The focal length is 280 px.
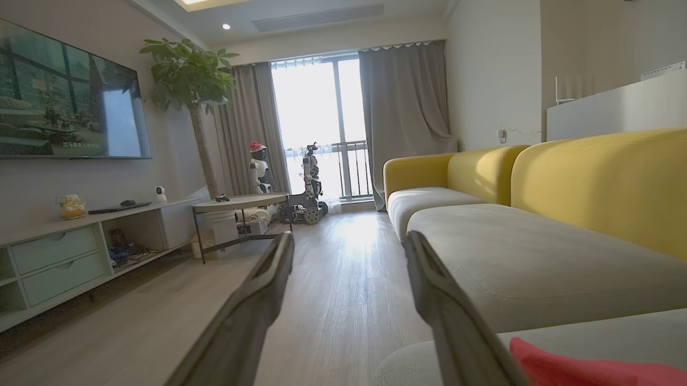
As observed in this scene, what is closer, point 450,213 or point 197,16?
point 450,213

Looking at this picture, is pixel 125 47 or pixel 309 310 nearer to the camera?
pixel 309 310

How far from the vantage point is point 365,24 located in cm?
354.7

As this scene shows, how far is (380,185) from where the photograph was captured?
11.622ft

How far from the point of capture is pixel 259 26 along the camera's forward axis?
3.447 m

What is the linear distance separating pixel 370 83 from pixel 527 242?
10.311ft

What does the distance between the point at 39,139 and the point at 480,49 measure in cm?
326.4

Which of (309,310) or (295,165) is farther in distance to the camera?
(295,165)

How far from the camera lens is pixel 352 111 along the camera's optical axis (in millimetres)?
3800

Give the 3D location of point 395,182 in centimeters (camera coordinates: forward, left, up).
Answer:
(284.1, -52.1, 10.2)

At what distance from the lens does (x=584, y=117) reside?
134.6cm

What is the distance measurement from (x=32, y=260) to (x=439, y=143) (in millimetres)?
3501

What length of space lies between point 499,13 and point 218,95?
260.6 centimetres

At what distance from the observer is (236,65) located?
3647mm

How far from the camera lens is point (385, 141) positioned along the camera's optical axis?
352.5cm

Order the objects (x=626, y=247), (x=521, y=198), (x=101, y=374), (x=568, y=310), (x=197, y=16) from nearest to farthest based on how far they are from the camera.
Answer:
(x=568, y=310) → (x=626, y=247) → (x=101, y=374) → (x=521, y=198) → (x=197, y=16)

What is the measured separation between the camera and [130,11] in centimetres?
248.0

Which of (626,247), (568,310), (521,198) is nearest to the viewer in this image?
(568,310)

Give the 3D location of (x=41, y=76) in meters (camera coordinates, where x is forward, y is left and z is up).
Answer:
(1.639, 1.823, 0.706)

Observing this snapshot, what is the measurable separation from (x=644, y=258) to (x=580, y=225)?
35.9 cm

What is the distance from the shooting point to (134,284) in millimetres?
1881

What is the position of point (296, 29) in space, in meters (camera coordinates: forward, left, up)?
(3.523, 0.592, 2.058)

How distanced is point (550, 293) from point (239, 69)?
13.123 feet
